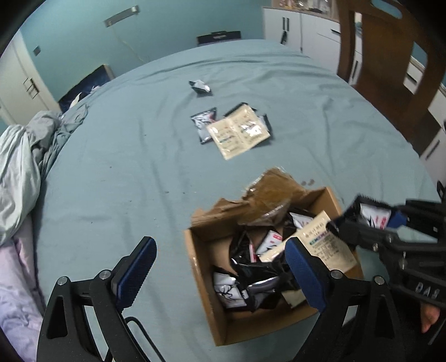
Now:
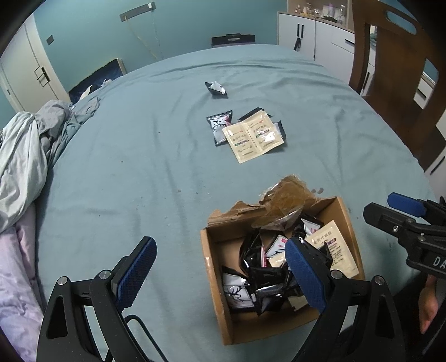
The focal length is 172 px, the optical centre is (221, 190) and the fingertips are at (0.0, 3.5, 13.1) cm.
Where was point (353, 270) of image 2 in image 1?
[349, 262]
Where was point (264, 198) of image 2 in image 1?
[247, 193]
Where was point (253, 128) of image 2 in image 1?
[238, 124]
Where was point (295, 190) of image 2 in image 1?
[279, 184]
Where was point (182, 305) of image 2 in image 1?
[175, 305]
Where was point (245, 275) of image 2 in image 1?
[234, 274]
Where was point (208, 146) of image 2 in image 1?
[194, 144]
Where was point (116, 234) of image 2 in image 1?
[108, 238]
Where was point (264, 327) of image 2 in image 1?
[260, 326]
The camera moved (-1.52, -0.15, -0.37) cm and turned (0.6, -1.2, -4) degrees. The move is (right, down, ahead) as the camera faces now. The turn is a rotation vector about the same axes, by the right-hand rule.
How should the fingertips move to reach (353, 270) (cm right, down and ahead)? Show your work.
In image 1: (349, 262)
Lens distortion: too large to triangulate
Estimated depth ≈ 14.1 cm
Right of the camera ≈ 15.4 cm
Down from the camera ≈ 9.4 cm
Offset = (right, down, depth) − fingertips = (15.4, 9.4, 14.1) − (0.0, 3.5, 13.1) = (15.4, 5.9, 1.0) cm
Would closing now pinch that exact spot? no
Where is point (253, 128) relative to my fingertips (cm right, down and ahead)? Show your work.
In image 1: (238, 124)
Lens distortion: small
Corrected for the turn = (238, 124) rotated by (-0.6, 1.2, 4) degrees = (246, 127)
Parallax in x = 246 − 253 = -7 px, too small to triangulate
Estimated depth ≈ 30.6 cm
Right of the camera ≈ 6.0 cm
Down from the camera ≈ -11.5 cm
Offset = (right, down, depth) − fingertips = (6.0, -11.5, 30.6) − (0.0, 3.5, 13.1) = (6.0, -15.0, 17.5) cm
Would closing now pinch that exact spot? no
